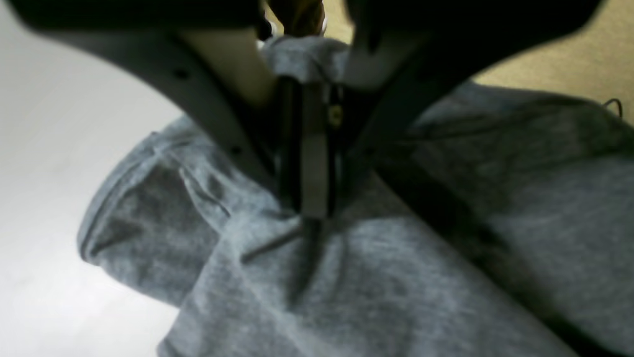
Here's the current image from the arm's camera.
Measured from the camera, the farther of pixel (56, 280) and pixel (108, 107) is pixel (108, 107).
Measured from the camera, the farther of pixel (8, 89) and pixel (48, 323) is pixel (8, 89).
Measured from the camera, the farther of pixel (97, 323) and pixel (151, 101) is pixel (151, 101).
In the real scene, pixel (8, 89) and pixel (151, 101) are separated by 11.5cm, point to point.
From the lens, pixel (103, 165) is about 20.4cm away.
